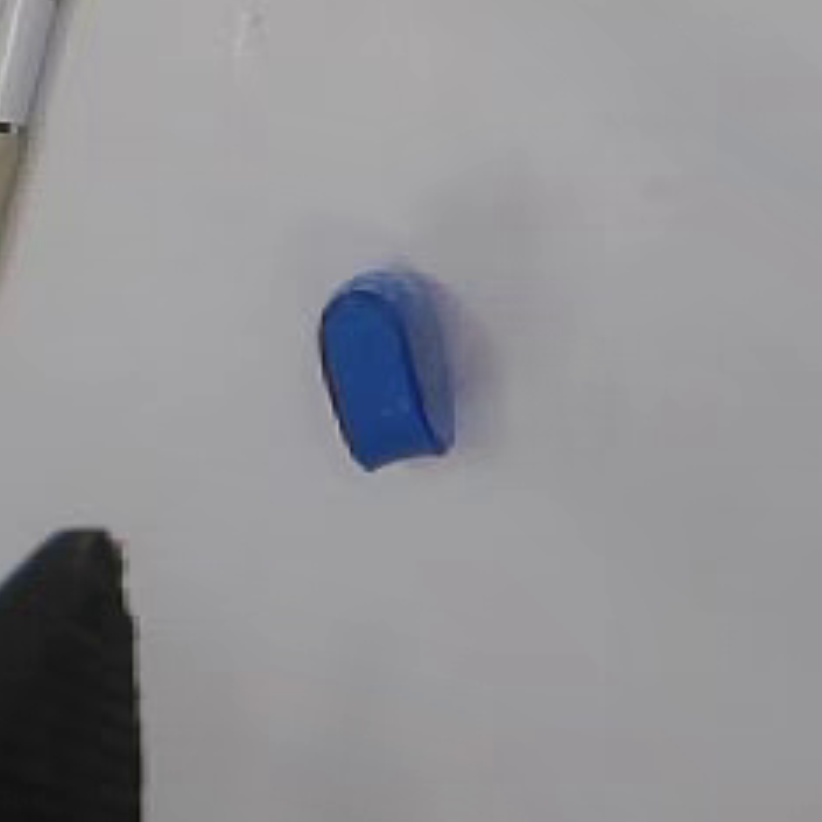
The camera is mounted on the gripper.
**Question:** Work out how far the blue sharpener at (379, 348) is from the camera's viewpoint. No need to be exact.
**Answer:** Close to 34 centimetres.

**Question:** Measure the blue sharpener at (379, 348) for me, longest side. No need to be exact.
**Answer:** Roughly 4 centimetres at its longest.

